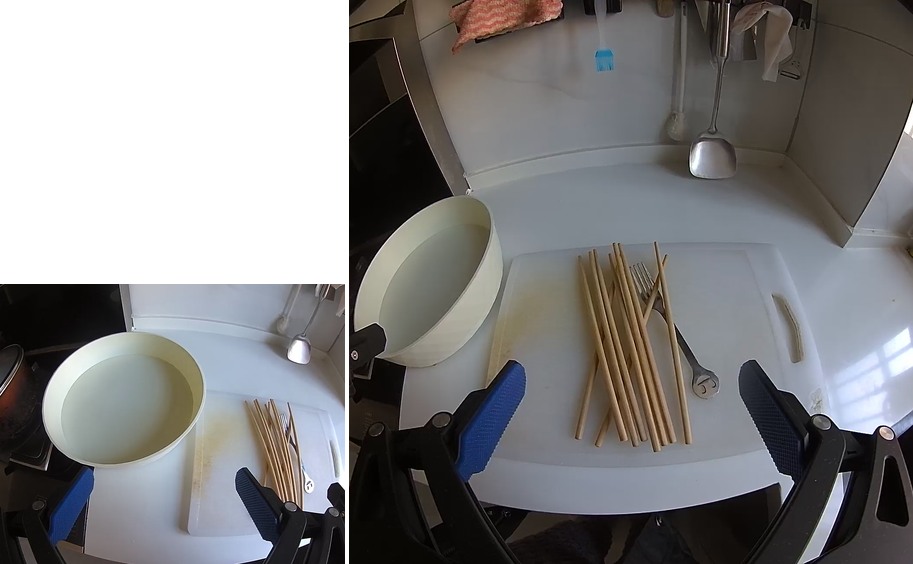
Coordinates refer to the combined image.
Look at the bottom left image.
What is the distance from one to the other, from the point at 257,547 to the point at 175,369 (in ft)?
1.27

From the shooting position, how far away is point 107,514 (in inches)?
9.88

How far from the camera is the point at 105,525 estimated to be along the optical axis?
243 millimetres

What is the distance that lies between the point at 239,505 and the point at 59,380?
408mm

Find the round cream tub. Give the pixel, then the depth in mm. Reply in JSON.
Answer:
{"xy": [201, 387], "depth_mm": 288}

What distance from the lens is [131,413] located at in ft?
1.03

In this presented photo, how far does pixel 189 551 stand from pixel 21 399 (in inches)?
14.99

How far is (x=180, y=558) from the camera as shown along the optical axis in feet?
0.72

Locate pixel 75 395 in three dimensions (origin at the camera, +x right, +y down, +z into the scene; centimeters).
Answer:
(-20.4, -6.0, 33.0)

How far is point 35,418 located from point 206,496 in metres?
0.35

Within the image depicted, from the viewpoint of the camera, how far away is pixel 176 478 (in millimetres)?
285

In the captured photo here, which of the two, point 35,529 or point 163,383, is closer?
point 35,529

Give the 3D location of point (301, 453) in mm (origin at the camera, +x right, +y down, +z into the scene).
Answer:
(273, 65, 299)

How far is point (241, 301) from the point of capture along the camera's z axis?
0.39 metres

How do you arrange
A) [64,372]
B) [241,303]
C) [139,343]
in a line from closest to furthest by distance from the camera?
[64,372] < [139,343] < [241,303]

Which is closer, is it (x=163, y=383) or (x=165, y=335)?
(x=163, y=383)

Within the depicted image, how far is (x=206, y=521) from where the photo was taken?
9.68 inches

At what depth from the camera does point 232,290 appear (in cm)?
36.6
